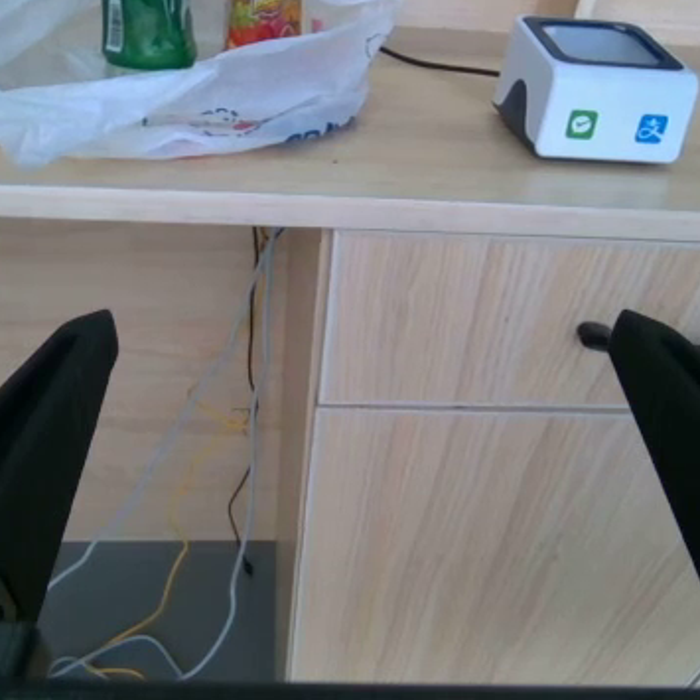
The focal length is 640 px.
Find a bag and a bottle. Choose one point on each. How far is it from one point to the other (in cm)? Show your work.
Bag: pixel (66, 111), depth ≈ 30.0 cm
Bottle: pixel (148, 26), depth ≈ 44.8 cm
Difference across the image ≈ 11.9 cm
Depth difference = 44.8 - 30.0 = 14.8 cm
Straight-line distance = √(difference across the image² + depth difference²) = √(11.9² + 14.8²) = 19.0 cm
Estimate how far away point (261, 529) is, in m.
1.239
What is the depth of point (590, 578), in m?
0.613
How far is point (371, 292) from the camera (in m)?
0.390
